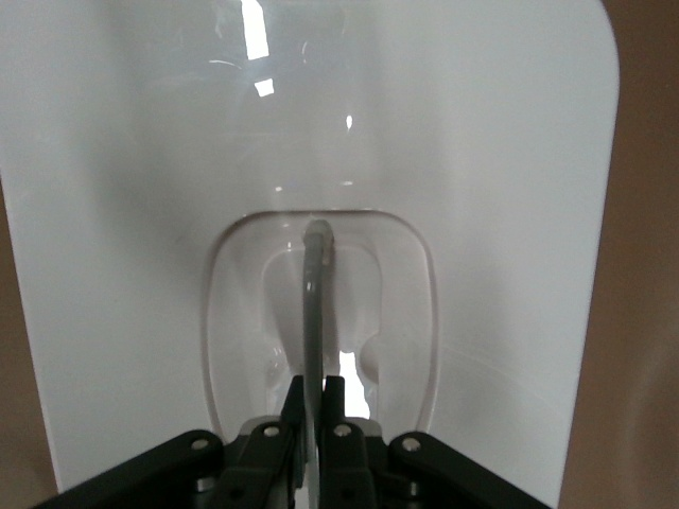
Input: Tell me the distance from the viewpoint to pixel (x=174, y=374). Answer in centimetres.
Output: 16.8 centimetres.
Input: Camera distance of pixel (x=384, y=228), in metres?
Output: 0.162 metres.
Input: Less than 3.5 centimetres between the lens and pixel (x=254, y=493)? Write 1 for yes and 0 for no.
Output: 0
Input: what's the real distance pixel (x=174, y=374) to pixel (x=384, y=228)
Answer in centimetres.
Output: 10.5 centimetres.
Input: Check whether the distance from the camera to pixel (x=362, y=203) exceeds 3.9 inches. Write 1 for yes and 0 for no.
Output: 1
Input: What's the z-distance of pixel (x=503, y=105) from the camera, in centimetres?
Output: 15.0 centimetres.
